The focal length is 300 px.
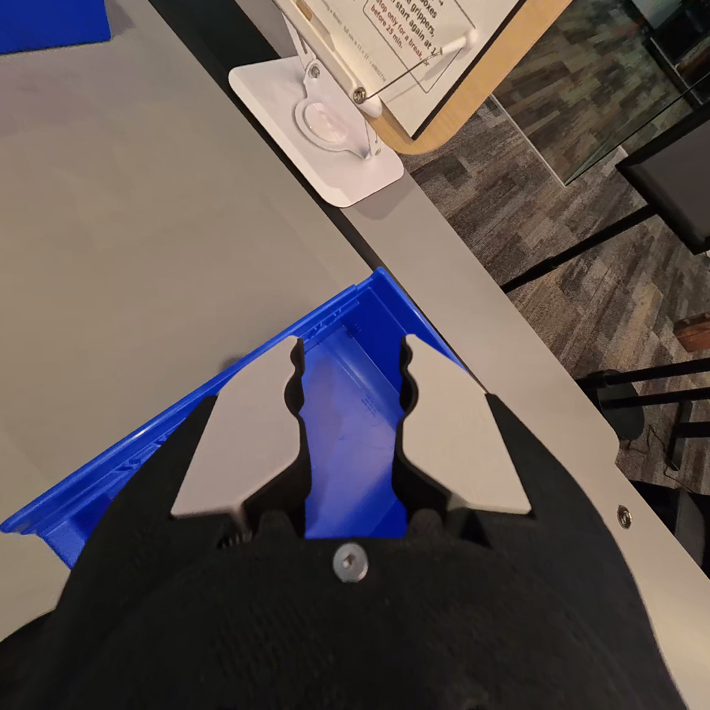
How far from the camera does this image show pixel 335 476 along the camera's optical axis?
0.30m

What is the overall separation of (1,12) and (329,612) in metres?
0.51

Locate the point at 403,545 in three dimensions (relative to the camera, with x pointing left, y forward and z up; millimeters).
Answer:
(-9, 53, -34)

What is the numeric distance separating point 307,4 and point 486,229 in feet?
5.43

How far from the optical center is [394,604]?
4.5cm

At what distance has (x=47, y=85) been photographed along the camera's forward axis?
295 millimetres

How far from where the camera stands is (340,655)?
41 mm

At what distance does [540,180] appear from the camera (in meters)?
2.04

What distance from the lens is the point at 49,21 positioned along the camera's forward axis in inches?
11.28

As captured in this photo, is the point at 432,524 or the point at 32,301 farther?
the point at 32,301

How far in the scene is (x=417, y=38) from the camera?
0.23 metres

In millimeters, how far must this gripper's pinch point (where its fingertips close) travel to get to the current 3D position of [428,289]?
304

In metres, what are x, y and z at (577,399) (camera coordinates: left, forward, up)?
(-0.358, 0.479, -0.072)

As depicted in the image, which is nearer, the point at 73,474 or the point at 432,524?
the point at 432,524

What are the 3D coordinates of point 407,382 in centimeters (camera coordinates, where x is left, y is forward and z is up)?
(-1.8, 10.1, -0.9)

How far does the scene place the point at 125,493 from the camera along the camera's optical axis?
65mm

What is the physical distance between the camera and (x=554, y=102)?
8.180 ft

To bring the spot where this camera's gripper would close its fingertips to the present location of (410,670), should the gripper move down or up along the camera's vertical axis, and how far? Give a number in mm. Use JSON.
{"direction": "down", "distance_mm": 48}

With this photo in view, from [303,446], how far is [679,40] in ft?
23.11

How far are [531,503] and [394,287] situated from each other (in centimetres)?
22.2

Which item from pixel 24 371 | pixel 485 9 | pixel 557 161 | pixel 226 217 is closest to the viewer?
pixel 485 9

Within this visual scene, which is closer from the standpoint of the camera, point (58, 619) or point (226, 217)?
point (58, 619)

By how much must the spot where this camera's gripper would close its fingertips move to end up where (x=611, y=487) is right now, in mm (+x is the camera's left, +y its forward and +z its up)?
(-431, 354, -228)

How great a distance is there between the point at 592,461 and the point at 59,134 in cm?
76.6

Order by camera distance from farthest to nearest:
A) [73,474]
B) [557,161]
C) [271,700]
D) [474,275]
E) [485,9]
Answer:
[557,161] → [474,275] → [485,9] → [73,474] → [271,700]

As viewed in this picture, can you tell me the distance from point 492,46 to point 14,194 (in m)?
0.41

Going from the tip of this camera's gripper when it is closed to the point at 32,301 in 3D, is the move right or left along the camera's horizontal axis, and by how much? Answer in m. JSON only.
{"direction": "left", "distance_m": 0.266}
